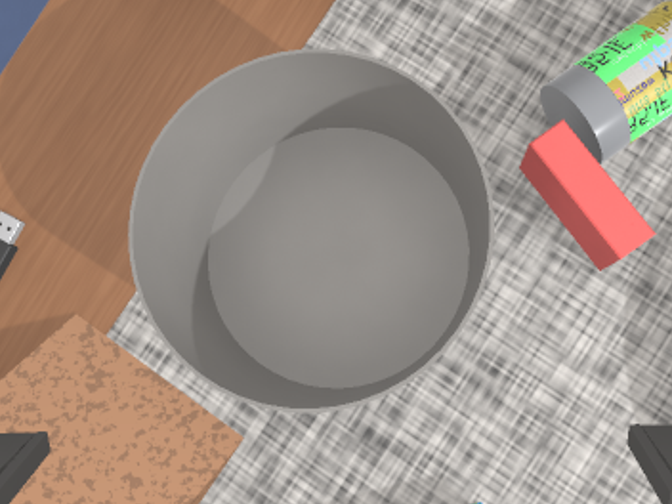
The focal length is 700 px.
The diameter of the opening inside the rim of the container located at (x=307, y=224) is 13.0cm.
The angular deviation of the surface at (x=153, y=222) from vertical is 2 deg.
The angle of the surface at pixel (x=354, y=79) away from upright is 3 deg.
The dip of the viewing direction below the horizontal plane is 78 deg.
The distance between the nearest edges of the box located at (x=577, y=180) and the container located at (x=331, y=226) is 2.8cm.
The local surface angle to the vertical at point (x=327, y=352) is 90 deg.
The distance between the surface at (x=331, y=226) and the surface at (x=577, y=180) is 11.2cm.
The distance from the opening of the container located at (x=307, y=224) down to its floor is 7.2cm.
